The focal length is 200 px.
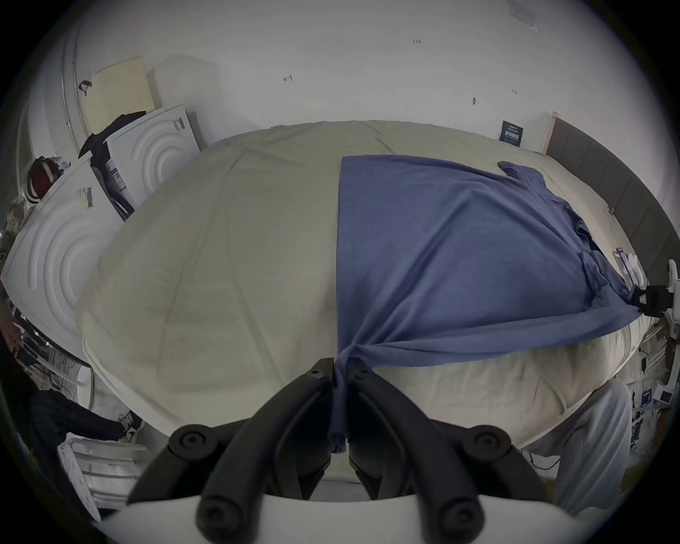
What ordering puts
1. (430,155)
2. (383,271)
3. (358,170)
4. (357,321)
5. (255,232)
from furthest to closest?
(430,155) → (358,170) → (255,232) → (383,271) → (357,321)

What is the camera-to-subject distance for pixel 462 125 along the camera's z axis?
78.1 cm

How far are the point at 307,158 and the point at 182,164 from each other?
2.879 ft

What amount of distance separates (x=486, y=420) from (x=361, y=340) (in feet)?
0.473

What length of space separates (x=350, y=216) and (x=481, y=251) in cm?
18.9

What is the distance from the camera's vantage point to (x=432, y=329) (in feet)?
0.556

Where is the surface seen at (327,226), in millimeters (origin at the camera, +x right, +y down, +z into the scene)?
(-18, -64, 275)

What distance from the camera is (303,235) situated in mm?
268

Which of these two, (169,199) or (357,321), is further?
(169,199)

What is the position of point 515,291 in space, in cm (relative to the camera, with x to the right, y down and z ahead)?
(21.4, 2.3, 18.4)

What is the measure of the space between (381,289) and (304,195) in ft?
0.735

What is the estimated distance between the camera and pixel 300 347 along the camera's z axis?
0.176 metres

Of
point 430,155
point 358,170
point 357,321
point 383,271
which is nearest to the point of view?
point 357,321

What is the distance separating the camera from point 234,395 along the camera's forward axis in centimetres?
14.8

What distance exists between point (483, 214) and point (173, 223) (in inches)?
23.69

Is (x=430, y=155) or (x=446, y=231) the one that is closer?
(x=446, y=231)

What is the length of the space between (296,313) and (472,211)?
30.2 cm

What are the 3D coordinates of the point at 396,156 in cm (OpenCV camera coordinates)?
(12.6, -25.9, 39.1)

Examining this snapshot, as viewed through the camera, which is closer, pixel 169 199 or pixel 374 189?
pixel 374 189

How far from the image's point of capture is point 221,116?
81.4 cm

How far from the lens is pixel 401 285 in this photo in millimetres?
200

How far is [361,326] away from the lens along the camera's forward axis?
0.173 metres

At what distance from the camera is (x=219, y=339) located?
18.2cm
